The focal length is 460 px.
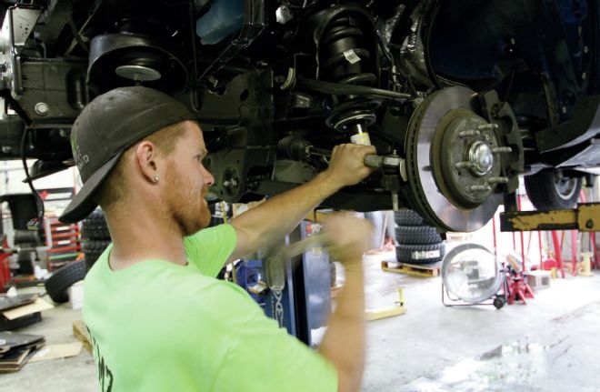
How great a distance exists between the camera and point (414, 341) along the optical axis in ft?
13.0

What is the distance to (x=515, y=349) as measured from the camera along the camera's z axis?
12.0ft

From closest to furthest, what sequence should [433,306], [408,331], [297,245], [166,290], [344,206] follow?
[166,290] → [297,245] → [344,206] → [408,331] → [433,306]

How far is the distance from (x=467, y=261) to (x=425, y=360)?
1.65 metres

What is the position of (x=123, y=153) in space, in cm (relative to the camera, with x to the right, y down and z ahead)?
(-34, -8, 90)

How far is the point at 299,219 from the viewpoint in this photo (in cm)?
154

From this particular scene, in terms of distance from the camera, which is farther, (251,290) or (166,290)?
(251,290)

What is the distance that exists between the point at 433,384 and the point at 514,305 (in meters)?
2.27

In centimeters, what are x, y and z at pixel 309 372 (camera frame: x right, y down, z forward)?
(2, 29, 77)

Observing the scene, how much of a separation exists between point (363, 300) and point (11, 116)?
1.50 m

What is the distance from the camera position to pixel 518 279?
5.05 meters

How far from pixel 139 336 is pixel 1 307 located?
512cm

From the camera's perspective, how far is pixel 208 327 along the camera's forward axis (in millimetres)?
724

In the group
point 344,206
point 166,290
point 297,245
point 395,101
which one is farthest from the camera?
point 344,206

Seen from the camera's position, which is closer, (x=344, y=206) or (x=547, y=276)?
(x=344, y=206)

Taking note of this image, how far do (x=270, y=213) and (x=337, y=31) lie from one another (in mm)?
604

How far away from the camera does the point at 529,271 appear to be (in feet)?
18.6

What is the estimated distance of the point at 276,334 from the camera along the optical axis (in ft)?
2.54

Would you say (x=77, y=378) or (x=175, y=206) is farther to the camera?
(x=77, y=378)

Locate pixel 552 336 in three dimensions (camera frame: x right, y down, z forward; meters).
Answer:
(2.13, 1.19, 3.89)

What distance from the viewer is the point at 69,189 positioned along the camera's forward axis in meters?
9.34

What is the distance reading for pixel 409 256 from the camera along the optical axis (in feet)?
21.8

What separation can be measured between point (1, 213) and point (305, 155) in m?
7.76
